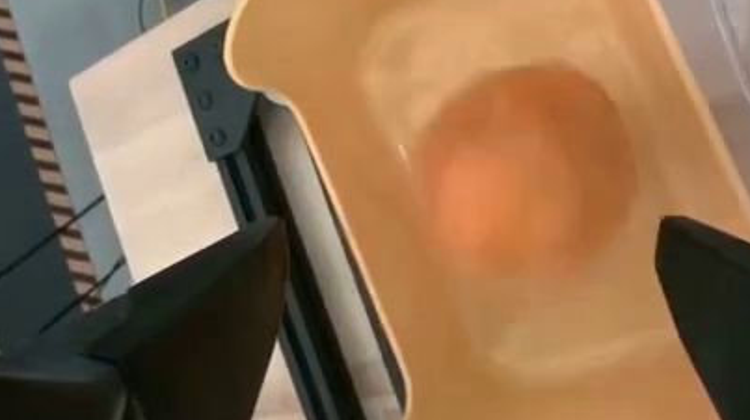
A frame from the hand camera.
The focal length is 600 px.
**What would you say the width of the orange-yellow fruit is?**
approximately 9.3 centimetres

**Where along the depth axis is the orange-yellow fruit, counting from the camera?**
approximately 26.4 centimetres

